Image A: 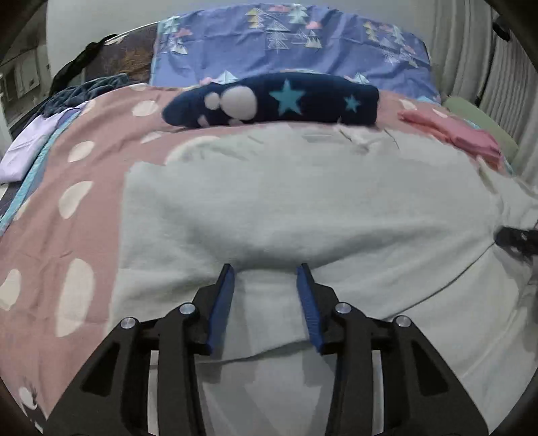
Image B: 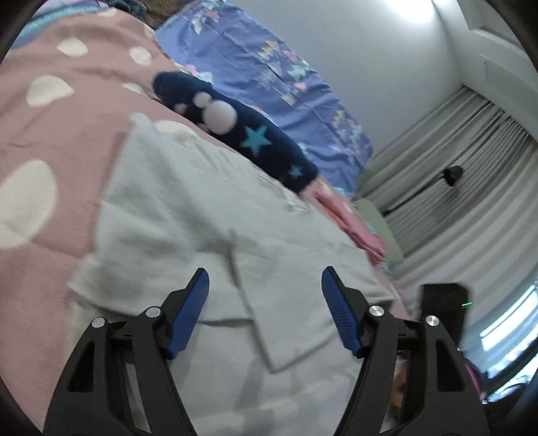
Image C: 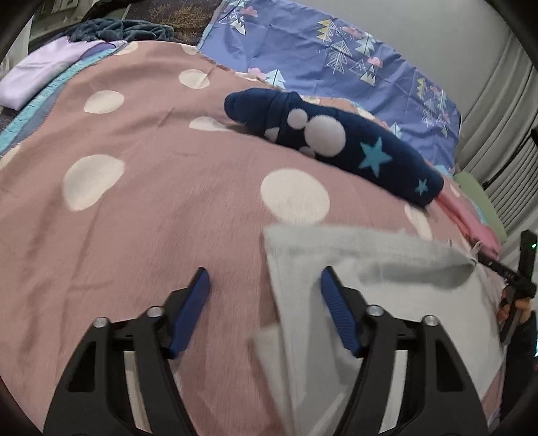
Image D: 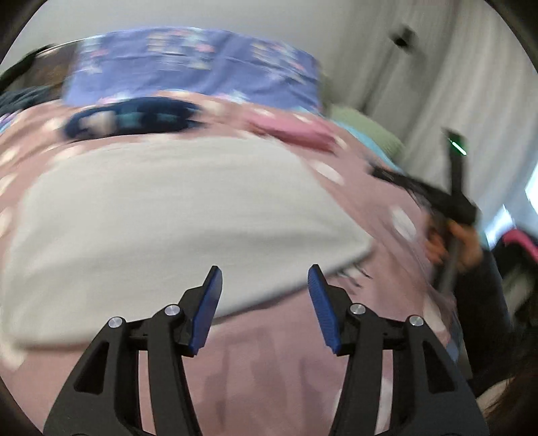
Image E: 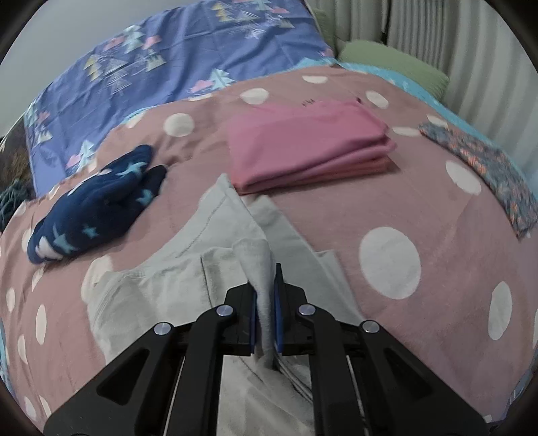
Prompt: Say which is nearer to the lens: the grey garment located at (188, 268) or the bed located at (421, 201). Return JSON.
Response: {"answer": "grey garment"}

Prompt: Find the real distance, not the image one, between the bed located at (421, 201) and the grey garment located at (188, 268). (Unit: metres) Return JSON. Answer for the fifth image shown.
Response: {"answer_m": 0.246}

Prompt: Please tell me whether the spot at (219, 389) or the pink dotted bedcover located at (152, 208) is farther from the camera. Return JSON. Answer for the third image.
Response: {"answer": "pink dotted bedcover located at (152, 208)"}

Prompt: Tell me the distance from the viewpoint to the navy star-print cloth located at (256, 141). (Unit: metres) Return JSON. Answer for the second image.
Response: {"answer_m": 0.351}

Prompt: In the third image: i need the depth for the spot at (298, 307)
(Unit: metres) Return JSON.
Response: {"answer_m": 0.110}

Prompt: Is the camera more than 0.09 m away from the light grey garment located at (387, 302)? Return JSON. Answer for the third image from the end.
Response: {"answer": true}

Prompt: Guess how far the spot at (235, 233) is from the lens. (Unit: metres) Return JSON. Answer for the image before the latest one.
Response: {"answer_m": 0.205}

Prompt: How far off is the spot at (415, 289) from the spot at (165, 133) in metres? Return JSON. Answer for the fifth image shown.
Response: {"answer_m": 0.486}

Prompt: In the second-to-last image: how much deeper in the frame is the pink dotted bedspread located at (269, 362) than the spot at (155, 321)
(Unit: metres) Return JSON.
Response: {"answer_m": 0.068}

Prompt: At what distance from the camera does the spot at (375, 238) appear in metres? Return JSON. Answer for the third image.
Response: {"answer_m": 0.155}

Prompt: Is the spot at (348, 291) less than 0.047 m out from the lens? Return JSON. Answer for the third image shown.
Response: {"answer": false}

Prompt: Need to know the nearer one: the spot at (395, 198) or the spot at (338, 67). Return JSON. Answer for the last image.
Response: {"answer": "spot at (395, 198)"}

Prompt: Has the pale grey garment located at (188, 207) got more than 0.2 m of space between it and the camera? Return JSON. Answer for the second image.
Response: {"answer": false}

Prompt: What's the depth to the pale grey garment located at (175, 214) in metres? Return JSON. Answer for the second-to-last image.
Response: {"answer_m": 0.203}

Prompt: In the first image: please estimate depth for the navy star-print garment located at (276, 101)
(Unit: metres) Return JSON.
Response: {"answer_m": 0.273}

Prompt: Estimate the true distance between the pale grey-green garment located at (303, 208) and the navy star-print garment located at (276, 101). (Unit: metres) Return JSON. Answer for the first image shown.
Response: {"answer_m": 0.212}

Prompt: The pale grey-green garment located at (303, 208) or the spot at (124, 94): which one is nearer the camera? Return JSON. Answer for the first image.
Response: {"answer": "pale grey-green garment located at (303, 208)"}

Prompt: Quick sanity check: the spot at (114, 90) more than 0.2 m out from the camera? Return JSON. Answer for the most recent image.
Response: {"answer": true}

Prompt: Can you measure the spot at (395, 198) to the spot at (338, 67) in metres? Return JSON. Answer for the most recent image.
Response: {"answer_m": 0.595}

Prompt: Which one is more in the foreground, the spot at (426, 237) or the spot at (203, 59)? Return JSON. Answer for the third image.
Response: {"answer": "spot at (426, 237)"}

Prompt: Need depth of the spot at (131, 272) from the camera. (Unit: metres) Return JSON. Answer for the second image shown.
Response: {"answer_m": 0.092}

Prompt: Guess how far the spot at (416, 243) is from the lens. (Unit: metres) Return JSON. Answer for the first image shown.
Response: {"answer_m": 0.124}

